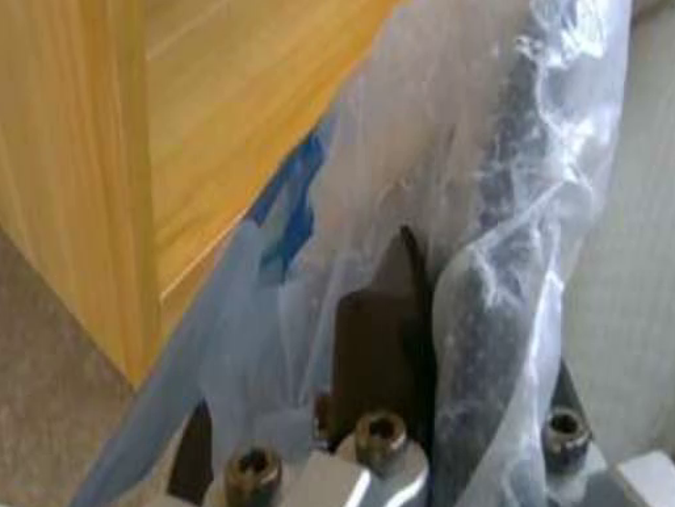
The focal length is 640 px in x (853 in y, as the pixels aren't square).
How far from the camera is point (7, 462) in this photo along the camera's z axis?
0.410 meters

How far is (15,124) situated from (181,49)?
0.145 meters

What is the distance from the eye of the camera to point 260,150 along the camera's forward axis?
44.3cm

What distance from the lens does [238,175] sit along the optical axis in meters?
0.430

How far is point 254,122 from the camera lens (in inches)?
17.85

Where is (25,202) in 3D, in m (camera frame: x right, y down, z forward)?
(-0.193, -0.023, 0.408)

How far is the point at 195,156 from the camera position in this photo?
0.430 m

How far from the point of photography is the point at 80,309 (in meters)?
0.440

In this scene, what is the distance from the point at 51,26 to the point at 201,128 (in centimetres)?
17.4

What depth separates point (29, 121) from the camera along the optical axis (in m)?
0.337

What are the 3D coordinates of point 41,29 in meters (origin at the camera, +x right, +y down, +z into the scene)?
(-0.125, -0.071, 0.279)

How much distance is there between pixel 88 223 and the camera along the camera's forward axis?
352 mm

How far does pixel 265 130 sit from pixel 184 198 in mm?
72

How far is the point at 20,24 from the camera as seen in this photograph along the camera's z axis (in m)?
0.292

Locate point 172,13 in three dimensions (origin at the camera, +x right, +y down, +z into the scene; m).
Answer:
(-0.122, -0.134, 0.488)
